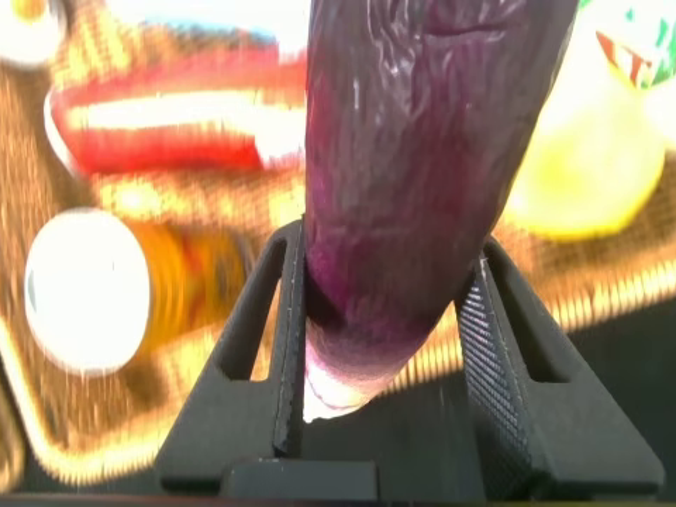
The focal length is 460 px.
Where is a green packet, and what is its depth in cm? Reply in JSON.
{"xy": [655, 34], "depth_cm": 17.6}
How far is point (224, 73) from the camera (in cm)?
20.9
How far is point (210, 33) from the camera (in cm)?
25.5
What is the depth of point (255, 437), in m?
0.072
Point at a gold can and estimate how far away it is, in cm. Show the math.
Position in the image: (130, 282)
Edge pixels: (121, 367), (144, 222)
Size in the image = sqrt((144 - 121)**2 + (367 - 222)**2) = 147 px
Real size ~ 5.8 cm
Depth = focal length * real size / size in the image = 460 * 5.8 / 147 = 18.1 cm
